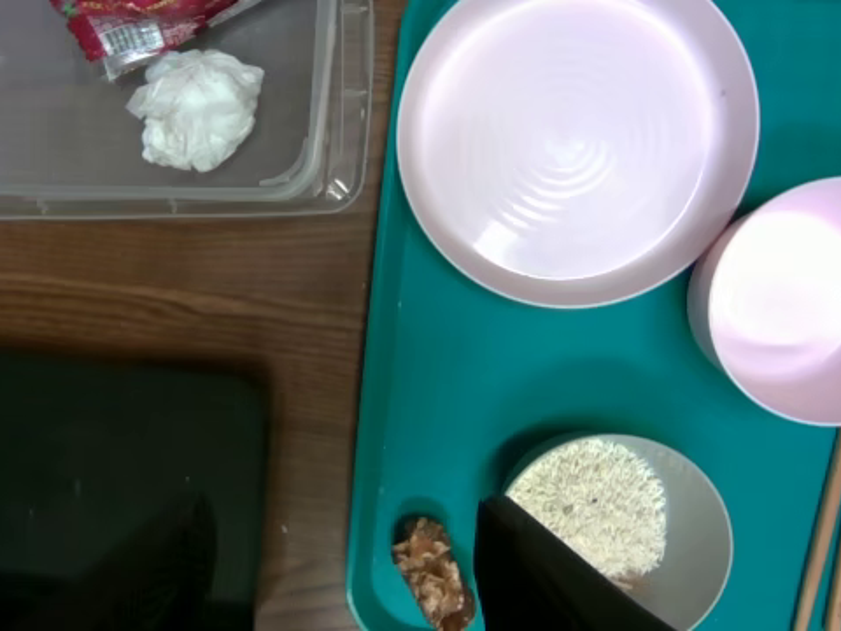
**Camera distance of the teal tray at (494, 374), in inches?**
13

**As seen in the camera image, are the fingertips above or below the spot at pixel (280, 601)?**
above

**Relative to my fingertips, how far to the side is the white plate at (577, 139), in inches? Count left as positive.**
-5

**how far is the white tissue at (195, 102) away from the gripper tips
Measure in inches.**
11

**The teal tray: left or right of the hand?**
right

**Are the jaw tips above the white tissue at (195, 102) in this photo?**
no

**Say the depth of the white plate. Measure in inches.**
13

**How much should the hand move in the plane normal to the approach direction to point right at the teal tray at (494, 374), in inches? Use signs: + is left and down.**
[-3, 4]

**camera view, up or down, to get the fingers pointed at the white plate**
up

